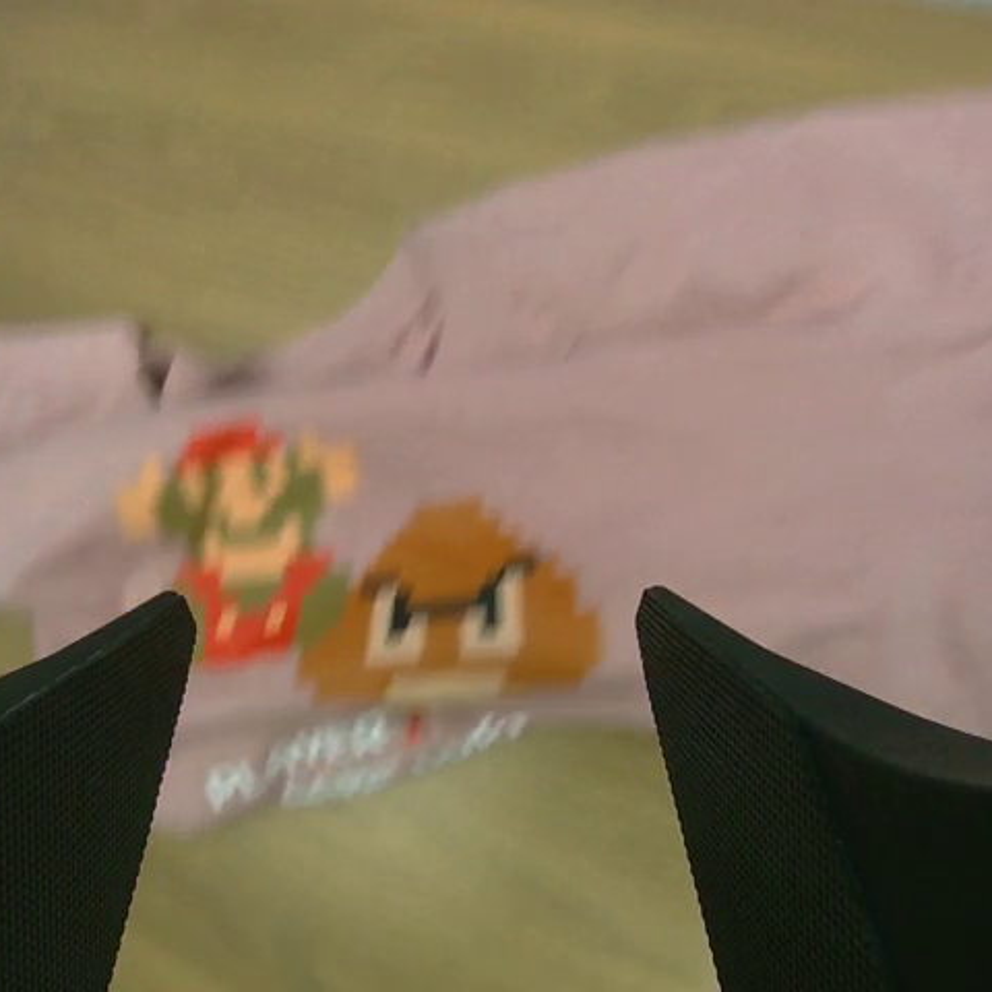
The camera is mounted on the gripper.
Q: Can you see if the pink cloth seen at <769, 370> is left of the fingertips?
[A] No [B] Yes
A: [A]
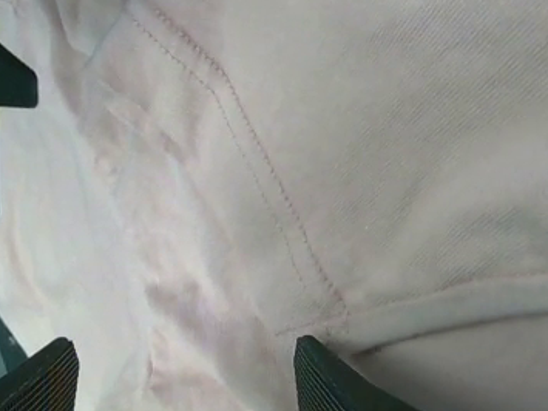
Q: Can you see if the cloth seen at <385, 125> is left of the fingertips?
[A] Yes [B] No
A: [B]
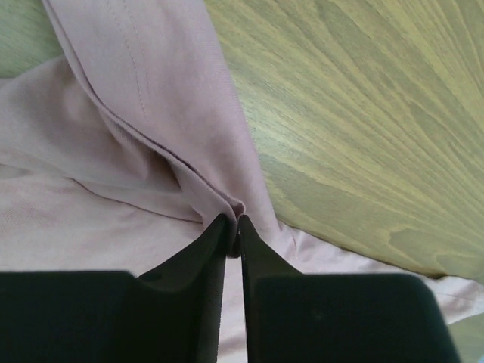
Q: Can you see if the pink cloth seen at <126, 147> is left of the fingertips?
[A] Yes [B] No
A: [A]
